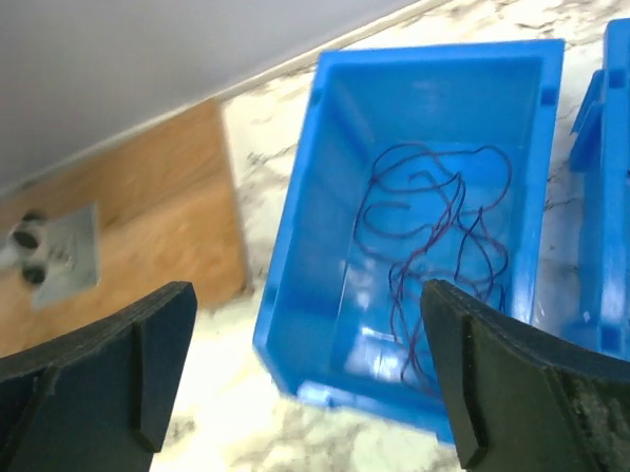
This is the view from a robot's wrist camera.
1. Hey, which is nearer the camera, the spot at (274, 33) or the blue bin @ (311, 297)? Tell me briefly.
The blue bin @ (311, 297) sits closer.
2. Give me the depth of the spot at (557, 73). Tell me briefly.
22.3 centimeters from the camera.
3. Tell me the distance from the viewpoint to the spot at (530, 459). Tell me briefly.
Somewhere near 7.3 centimeters.
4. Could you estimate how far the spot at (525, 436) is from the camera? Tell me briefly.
7.5 centimeters, roughly.
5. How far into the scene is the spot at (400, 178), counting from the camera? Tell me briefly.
Depth: 35.7 centimeters.
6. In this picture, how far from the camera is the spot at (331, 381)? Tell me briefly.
30.1 centimeters from the camera.
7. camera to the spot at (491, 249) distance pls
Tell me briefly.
31.3 centimeters from the camera.
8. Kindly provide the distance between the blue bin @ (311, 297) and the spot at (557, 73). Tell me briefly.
approx 20.5 centimeters
